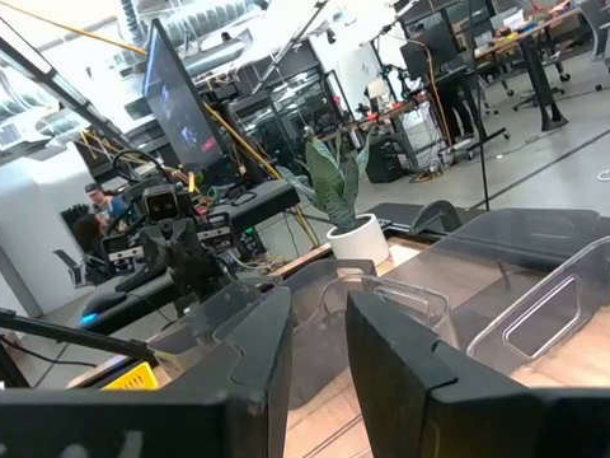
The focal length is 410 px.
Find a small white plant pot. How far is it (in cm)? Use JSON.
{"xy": [361, 243], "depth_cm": 69.4}
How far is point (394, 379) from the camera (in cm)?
7.6
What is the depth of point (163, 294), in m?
1.06
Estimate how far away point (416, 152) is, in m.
4.42
